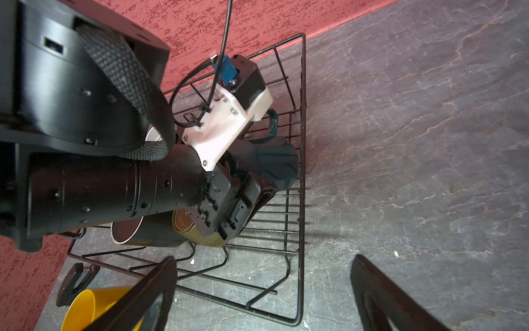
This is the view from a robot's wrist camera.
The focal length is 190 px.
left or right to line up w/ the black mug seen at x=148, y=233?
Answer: My answer: left.
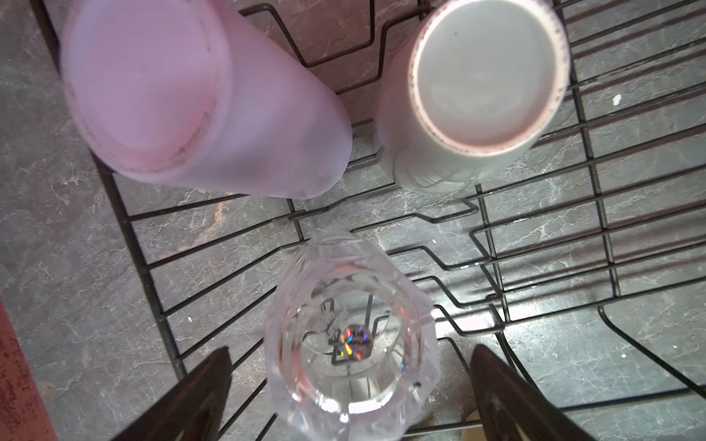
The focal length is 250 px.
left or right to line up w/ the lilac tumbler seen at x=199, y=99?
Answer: My answer: left.
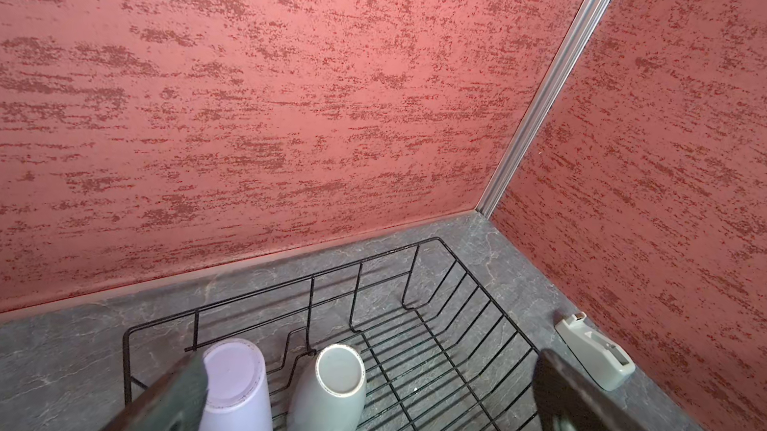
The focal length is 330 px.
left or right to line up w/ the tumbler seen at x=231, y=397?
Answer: My answer: left.
